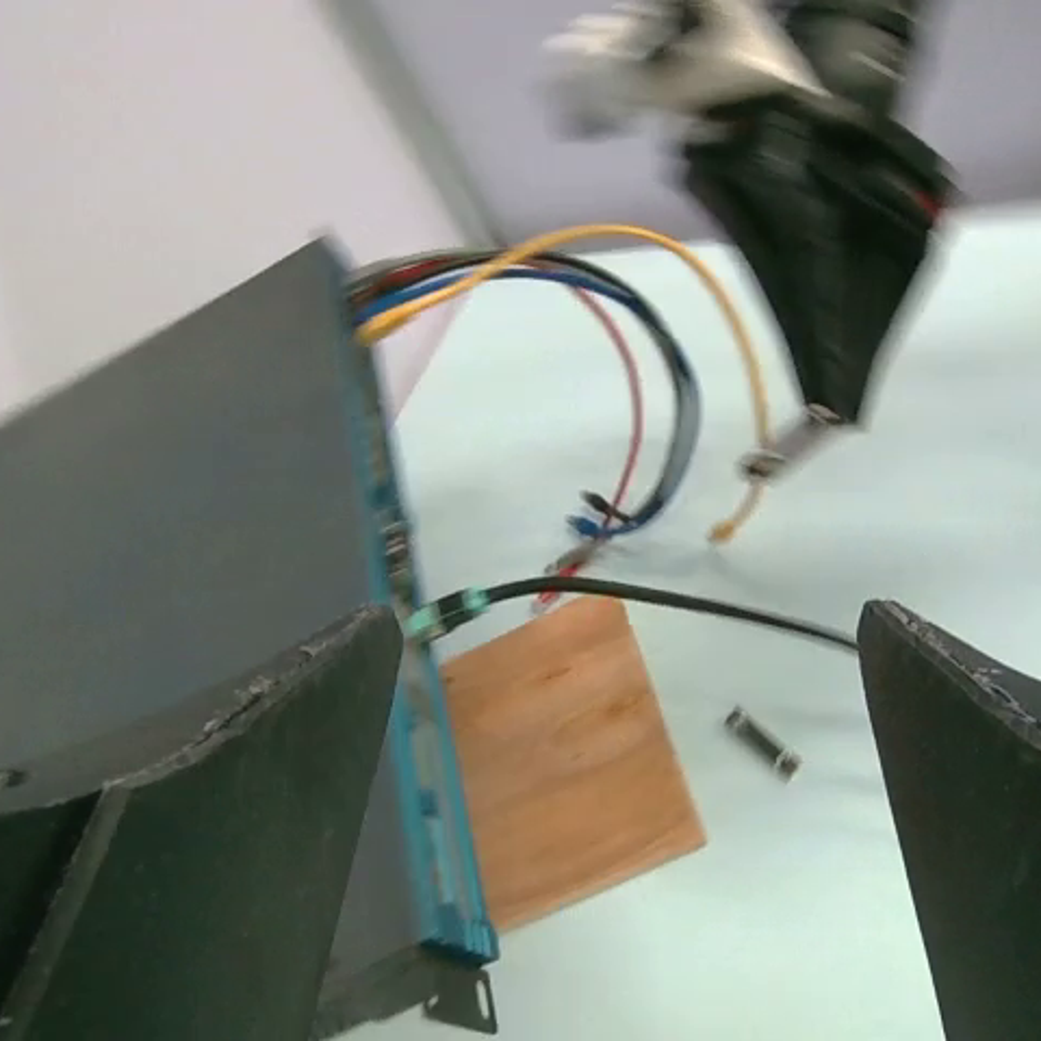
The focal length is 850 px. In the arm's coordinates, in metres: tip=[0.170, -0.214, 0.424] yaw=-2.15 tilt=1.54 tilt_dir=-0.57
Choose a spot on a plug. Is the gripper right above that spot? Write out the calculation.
Plug: at (788, 450)
Going straight down, the gripper lands at: (928, 988)
Error right in the picture ≈ 0.011 m, after correcting for the viewing angle (in raw pixels, the point is left of the landing spot)
Error up in the picture ≈ 0.159 m
Picture right, in the arm's axes = (cos(yaw), sin(yaw)) = (cos(-2.15), sin(-2.15)) = (-0.547, -0.837)
Picture up, in the arm's axes = (-sin(yaw), cos(yaw)) = (0.837, -0.547)
Move = error right · picture right + error up · picture up = 0.011 · (-0.547, -0.837) + 0.159 · (0.837, -0.547) = (0.127, -0.096) m
Target = tip + move = (0.170, -0.214) + (0.127, -0.096) = (0.297, -0.310) m
Length of the move = √(0.127² + (-0.096)²) = 0.159 m
Lined up (within 0.02 m)? 0.159 ≥ 0.02, so no
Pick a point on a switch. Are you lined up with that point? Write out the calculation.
Switch: at (152, 521)
Going straight down, the gripper lands at: (928, 988)
Error right in the picture ≈ -0.302 m
Error up in the picture ≈ 0.185 m
Picture right, in the arm's axes = (cos(yaw), sin(yaw)) = (cos(-2.15), sin(-2.15)) = (-0.547, -0.837)
Picture up, in the arm's axes = (-sin(yaw), cos(yaw)) = (0.837, -0.547)
Move = error right · picture right + error up · picture up = -0.302 · (-0.547, -0.837) + 0.185 · (0.837, -0.547) = (0.320, 0.152) m
Target = tip + move = (0.170, -0.214) + (0.320, 0.152) = (0.490, -0.062) m
Length of the move = √(0.320² + 0.152²) = 0.354 m
Lined up (within 0.02 m)? 0.354 ≥ 0.02, so no
